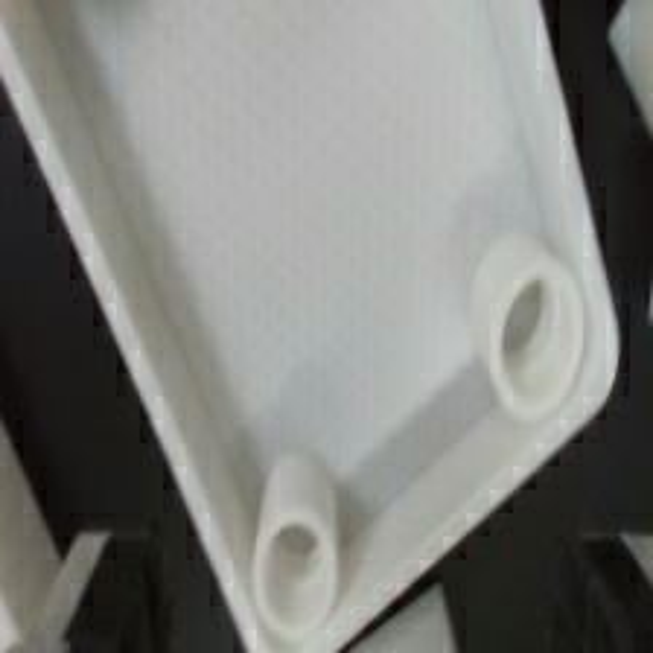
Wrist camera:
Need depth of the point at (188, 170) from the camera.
about 17.2 cm
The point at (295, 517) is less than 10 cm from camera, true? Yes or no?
no
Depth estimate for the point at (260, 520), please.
about 18.0 cm
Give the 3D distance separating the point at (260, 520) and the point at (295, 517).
about 1.9 cm
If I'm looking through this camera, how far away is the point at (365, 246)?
about 17.8 cm
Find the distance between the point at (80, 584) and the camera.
about 7.0 cm
